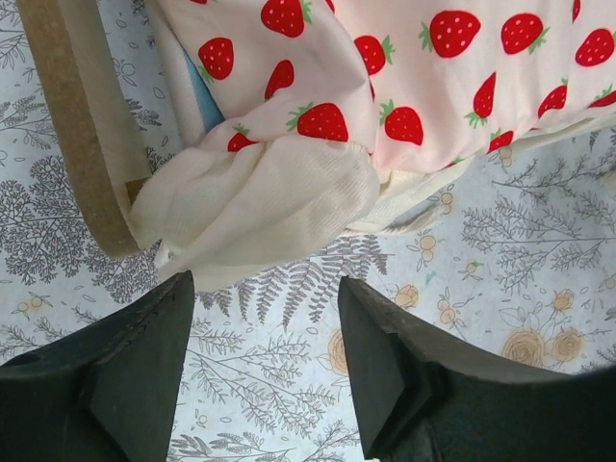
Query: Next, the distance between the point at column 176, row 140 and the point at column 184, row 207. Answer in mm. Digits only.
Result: 145
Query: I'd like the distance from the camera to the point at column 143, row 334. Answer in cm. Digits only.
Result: 9.0
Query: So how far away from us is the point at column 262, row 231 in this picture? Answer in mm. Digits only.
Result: 149
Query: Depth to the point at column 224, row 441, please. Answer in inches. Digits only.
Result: 11.6
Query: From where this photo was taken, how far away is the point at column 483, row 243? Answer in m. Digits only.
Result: 0.335
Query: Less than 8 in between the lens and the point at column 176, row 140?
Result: No.
